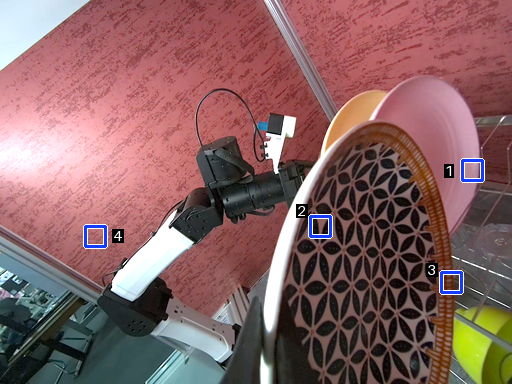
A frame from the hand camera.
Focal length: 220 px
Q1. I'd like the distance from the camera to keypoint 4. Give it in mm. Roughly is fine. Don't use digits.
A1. seven hundred four millimetres

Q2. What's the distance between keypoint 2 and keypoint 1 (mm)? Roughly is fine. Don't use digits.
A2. two hundred eighty-eight millimetres

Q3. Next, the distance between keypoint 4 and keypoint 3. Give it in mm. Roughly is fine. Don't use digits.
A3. eight hundred fifty-two millimetres

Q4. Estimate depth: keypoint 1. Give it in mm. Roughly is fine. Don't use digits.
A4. two hundred sixty-seven millimetres

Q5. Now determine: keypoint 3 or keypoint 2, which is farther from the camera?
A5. keypoint 3

